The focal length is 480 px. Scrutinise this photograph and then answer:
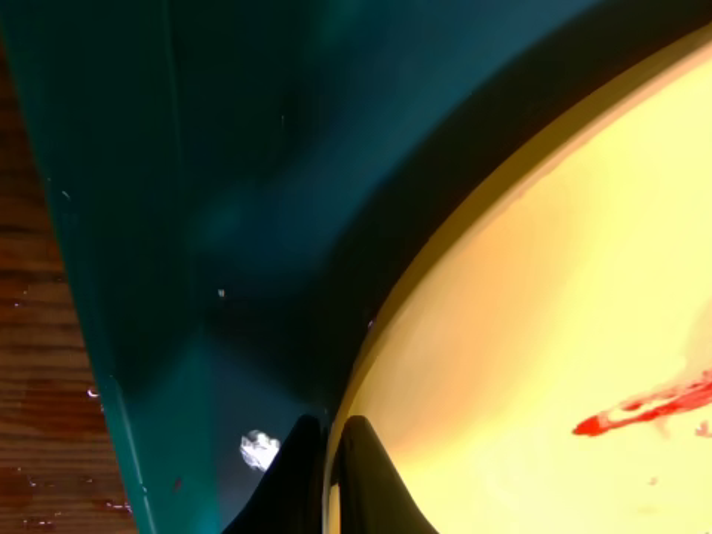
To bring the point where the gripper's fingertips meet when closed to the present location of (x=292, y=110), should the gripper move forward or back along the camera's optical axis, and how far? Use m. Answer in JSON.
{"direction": "back", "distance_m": 0.020}

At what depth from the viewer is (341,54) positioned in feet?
0.23

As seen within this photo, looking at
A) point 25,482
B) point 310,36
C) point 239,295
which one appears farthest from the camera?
point 25,482

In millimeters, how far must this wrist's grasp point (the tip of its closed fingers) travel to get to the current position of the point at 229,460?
34

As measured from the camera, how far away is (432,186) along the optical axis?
0.08 meters

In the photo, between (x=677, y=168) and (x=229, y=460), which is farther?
(x=229, y=460)

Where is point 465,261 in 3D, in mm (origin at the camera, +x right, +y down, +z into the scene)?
(20, -1, 91)

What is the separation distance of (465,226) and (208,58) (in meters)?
0.05

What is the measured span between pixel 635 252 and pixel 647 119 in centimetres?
2.6

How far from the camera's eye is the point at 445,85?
0.250 ft

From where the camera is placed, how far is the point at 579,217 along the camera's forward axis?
3.54 inches

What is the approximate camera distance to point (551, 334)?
0.10m

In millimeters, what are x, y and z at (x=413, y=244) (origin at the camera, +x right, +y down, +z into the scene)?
(10, -4, 90)

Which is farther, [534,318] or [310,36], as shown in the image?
[534,318]

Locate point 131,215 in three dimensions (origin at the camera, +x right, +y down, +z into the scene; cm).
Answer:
(-3.8, -0.9, 8.0)

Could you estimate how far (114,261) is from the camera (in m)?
0.08

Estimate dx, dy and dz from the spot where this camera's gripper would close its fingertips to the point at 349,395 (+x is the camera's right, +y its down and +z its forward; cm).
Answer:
(0.4, -0.7, 0.7)

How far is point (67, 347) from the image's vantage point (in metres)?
0.09

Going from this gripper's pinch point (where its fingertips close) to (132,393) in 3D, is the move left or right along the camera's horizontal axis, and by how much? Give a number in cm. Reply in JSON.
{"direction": "left", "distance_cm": 4.2}

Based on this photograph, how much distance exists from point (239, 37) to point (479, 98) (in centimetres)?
3.8

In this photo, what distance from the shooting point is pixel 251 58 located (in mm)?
71

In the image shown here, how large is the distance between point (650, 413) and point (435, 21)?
106mm

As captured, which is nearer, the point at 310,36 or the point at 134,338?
the point at 310,36

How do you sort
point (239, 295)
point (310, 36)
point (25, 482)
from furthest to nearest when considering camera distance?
point (25, 482) > point (239, 295) > point (310, 36)

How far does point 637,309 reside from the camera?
0.338 feet

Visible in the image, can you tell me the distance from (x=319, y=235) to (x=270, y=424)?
50 mm
